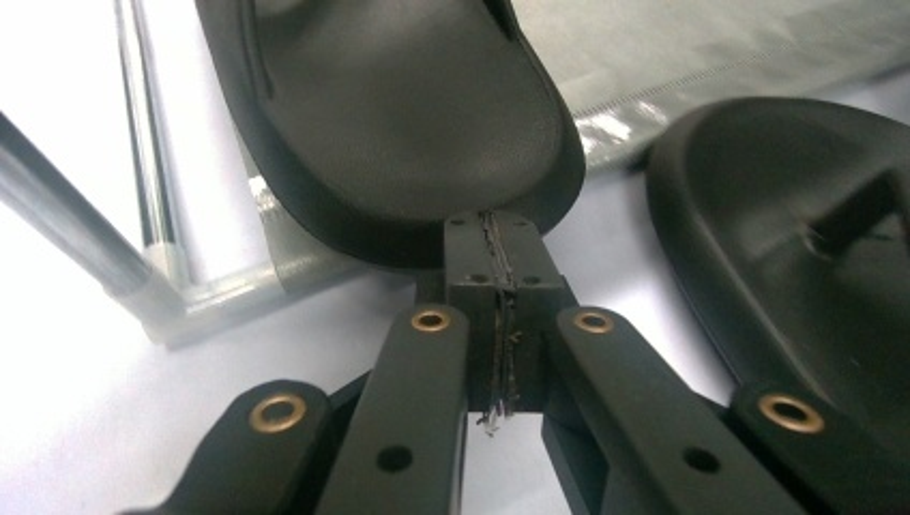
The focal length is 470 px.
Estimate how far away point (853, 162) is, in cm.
14.3
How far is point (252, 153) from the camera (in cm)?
13.3
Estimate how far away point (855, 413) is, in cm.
10.1
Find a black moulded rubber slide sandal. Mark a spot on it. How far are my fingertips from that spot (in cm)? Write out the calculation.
Where the fingertips would meet: pixel (475, 237), depth ~ 10.8 cm
Black moulded rubber slide sandal: pixel (395, 119), depth ~ 13.0 cm
Forward = object depth - fingertip depth = 13.0 - 10.8 = 2.2 cm
Right of the fingertips ~ -2.1 cm
Down from the fingertips ~ -3.4 cm
Distance = sqrt(forward**2 + right**2 + down**2) = sqrt(2.2**2 + (-2.1)**2 + (-3.4)**2) = 4.6 cm
